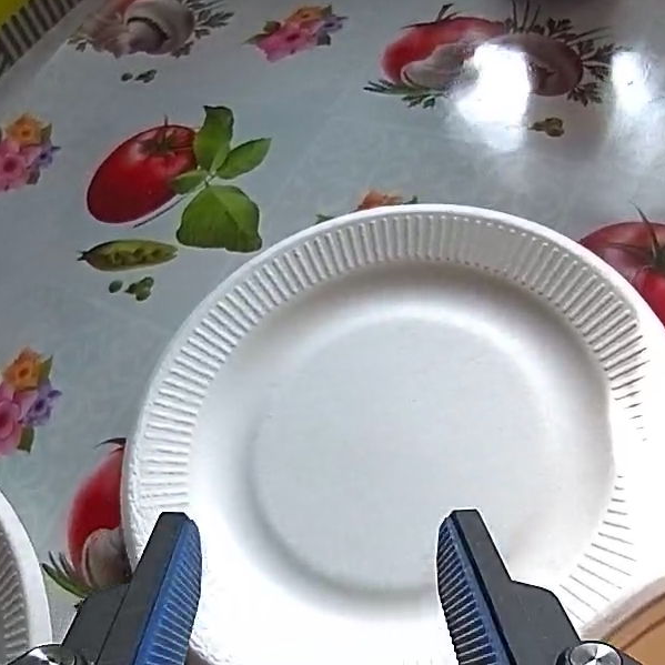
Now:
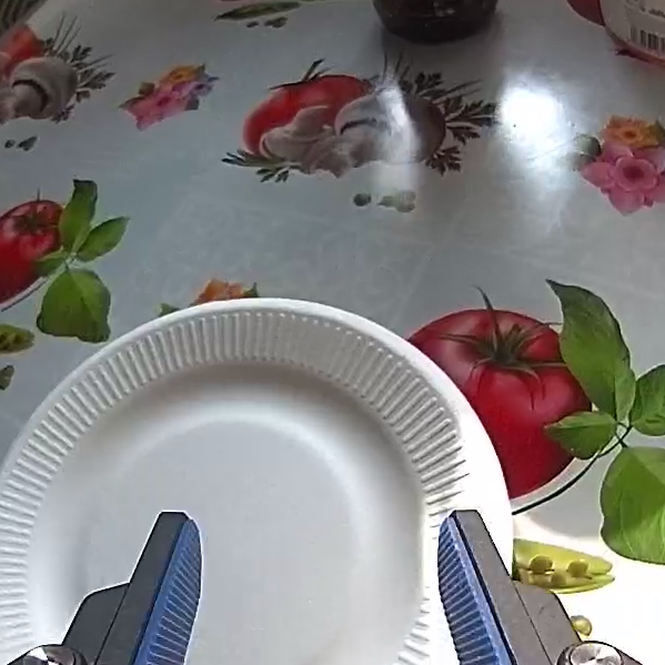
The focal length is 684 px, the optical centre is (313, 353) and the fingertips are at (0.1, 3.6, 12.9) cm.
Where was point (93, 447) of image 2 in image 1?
[258, 346]
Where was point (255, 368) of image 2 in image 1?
[428, 268]
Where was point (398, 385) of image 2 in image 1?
[575, 282]
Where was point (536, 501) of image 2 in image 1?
out of view
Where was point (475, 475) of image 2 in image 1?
[655, 363]
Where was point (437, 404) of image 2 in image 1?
[615, 298]
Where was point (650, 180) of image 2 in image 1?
out of view
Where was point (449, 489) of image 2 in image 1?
[632, 375]
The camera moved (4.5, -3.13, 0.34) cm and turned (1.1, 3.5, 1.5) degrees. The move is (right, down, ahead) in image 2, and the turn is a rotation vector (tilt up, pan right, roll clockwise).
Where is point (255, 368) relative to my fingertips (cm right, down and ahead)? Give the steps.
Same point in image 1: (428, 268)
Lens distortion: small
Without the rotation = (428, 268) rotated by (-1.1, -3.5, -1.5) degrees = (383, 280)
Disparity in x = 383 - 255 = 128 px
Pixels from centre = 383 - 313 = 70 px
Depth = (focal length × move right - pixels from centre × move ahead) / disparity = (684 × 4.5 - 70 × 0.34) / 128 = (3078 - 23.8) / 128 = 3054.2 / 128 = 23.9 cm
Right of the camera = (x - centre x) × depth / focal length = (255 - 313) × 23.9 / 684 = -2.0 cm
Down from the camera = (y - centre y) × depth / focal length = (368 - 353) × 23.9 / 684 = 0.5 cm
Offset = (right, down, depth) - fingertips = (-2.0, 0.5, 23.9) - (0.1, 3.6, 12.9) = (-2.1, -3.1, 11.0) cm
Is that point where the fingertips would close? no
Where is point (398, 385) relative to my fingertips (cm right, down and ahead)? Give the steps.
Same point in image 1: (575, 282)
Lens distortion: too large to triangulate
Depth by eye ≈ 21.1 cm
Right of the camera = (x - centre x) × depth / focal length = (398 - 313) × 21.1 / 684 = 2.6 cm
Down from the camera = (y - centre y) × depth / focal length = (385 - 353) × 21.1 / 684 = 1.0 cm
Offset = (right, down, depth) - fingertips = (2.6, 1.0, 21.1) - (0.1, 3.6, 12.9) = (2.5, -2.6, 8.2) cm
Is that point where the fingertips would close? no
